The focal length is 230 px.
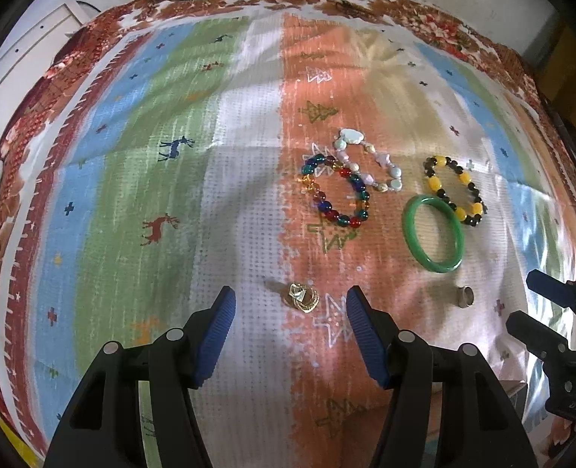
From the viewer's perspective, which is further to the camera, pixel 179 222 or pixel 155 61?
pixel 155 61

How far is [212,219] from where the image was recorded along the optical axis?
17.1 centimetres

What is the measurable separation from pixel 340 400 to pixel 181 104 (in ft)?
1.05

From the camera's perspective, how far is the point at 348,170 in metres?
0.20

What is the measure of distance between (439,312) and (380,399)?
0.09 meters

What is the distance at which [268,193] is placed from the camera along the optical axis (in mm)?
182

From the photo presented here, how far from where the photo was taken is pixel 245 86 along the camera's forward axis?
0.23 meters

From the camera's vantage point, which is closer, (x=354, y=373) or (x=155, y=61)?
(x=354, y=373)

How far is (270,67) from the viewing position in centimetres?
24.5

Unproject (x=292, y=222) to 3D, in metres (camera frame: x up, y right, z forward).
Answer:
(0.009, 0.003, 0.176)

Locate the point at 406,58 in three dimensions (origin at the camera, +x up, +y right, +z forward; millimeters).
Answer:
(325, 218, 295)

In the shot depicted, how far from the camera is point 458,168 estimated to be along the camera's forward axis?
0.20 m

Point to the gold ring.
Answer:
(300, 297)

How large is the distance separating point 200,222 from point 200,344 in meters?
0.12

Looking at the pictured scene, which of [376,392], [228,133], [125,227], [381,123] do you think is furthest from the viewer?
[381,123]

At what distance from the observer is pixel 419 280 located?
0.546ft

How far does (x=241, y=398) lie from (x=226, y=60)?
38.1cm

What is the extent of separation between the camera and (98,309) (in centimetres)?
13.6
